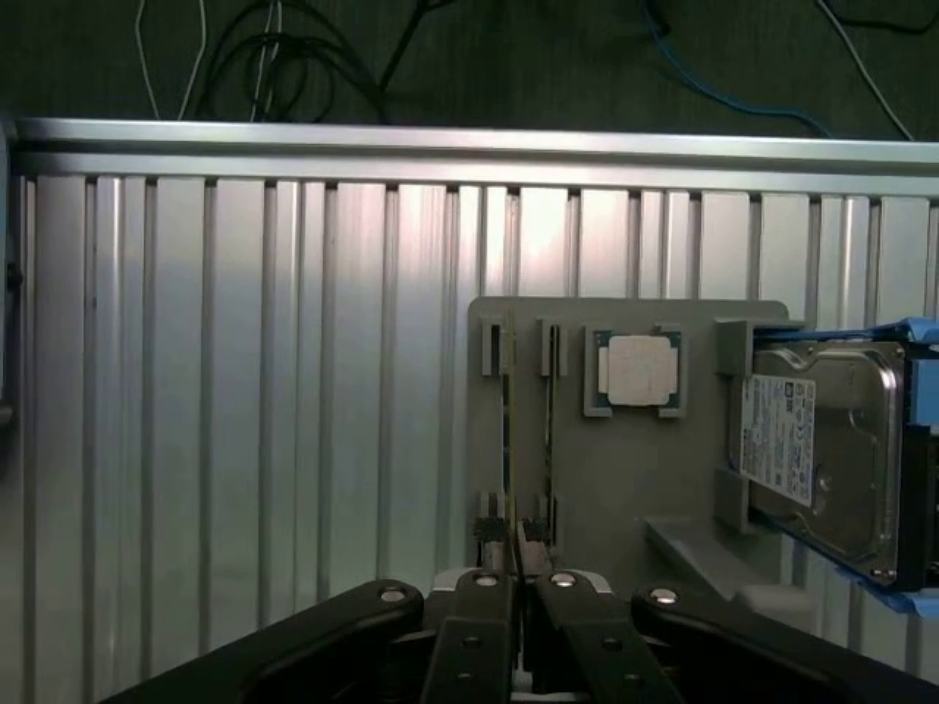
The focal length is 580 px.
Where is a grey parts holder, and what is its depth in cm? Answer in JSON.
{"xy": [631, 465], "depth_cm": 37.3}
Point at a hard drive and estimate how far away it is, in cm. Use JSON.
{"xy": [839, 465], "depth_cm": 25.7}
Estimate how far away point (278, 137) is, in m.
0.38
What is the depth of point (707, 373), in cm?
37.3
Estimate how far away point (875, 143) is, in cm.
37.8
